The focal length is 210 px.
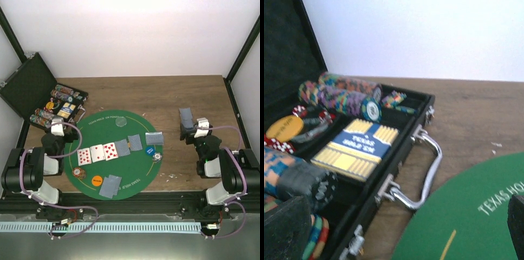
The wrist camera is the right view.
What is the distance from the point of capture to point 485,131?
1.049 feet

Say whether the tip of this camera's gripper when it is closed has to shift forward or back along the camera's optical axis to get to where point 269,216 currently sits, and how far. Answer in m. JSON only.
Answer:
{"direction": "back", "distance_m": 0.020}

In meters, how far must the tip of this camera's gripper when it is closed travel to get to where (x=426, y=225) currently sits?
0.11

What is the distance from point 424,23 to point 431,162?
11.78 inches

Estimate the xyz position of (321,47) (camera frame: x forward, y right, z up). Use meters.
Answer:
(0.448, -0.149, 0.170)

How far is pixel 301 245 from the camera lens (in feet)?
0.29

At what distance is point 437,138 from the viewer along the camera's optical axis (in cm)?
30.3

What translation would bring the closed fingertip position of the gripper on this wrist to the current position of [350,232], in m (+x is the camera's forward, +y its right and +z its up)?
(0.061, -0.038, -0.039)

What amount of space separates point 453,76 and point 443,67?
0.04 m

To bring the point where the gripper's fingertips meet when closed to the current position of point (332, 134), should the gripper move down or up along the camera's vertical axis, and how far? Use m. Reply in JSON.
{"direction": "up", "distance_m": 0.029}

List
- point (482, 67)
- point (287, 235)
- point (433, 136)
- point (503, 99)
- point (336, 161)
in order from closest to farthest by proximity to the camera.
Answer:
1. point (287, 235)
2. point (336, 161)
3. point (433, 136)
4. point (503, 99)
5. point (482, 67)

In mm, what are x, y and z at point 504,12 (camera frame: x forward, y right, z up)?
(407, 219, 235)

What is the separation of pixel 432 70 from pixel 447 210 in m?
0.35

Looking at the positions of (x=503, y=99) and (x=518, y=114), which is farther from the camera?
(x=503, y=99)

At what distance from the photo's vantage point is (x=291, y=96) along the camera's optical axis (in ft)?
1.06

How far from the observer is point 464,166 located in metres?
0.26

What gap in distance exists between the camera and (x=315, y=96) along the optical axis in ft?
1.05

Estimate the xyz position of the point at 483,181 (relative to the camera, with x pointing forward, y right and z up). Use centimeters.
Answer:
(23.5, 10.2, -5.9)

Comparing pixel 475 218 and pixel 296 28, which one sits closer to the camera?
pixel 475 218

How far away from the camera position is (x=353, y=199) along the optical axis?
0.678 ft

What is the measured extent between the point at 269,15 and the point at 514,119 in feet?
1.35

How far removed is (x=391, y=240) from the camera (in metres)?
0.18

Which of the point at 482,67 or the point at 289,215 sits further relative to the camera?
the point at 482,67

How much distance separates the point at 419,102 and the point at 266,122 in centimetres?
21.6

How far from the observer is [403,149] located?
0.770ft

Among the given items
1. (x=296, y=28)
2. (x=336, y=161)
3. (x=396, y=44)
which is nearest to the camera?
(x=336, y=161)
